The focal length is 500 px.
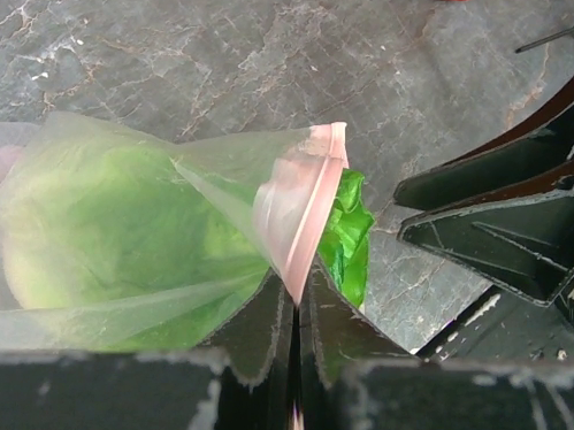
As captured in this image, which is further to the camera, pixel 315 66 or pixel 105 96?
pixel 315 66

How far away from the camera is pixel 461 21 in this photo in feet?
1.486

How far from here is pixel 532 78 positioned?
18.80 inches

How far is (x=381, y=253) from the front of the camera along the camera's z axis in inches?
14.63

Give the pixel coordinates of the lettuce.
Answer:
(97, 228)

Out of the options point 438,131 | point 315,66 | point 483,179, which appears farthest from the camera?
point 438,131

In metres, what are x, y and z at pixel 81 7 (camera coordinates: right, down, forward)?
(-0.133, -0.134, 0.320)

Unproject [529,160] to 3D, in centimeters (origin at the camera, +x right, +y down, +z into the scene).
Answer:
(12.6, -2.8, 25.2)

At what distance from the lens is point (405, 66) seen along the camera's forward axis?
1.365ft

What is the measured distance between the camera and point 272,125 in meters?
0.357

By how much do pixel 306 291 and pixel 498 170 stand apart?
0.604ft

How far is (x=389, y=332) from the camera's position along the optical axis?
14.29 inches

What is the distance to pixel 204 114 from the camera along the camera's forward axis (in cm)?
33.9

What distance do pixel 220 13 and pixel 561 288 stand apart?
0.933 ft

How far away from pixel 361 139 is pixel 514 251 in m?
0.170

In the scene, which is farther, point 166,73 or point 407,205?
point 166,73

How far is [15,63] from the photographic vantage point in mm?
299

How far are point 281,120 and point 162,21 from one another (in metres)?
0.106
